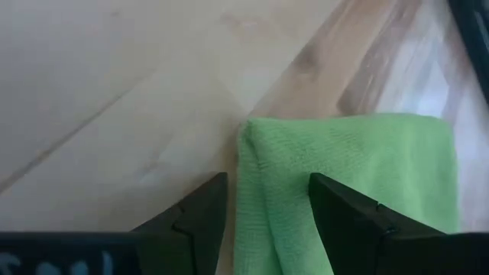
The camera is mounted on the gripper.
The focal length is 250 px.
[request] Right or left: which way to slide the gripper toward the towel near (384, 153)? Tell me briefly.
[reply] The towel near (384, 153)? right.
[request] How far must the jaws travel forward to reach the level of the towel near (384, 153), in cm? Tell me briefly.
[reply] Around 4.7 cm to go.
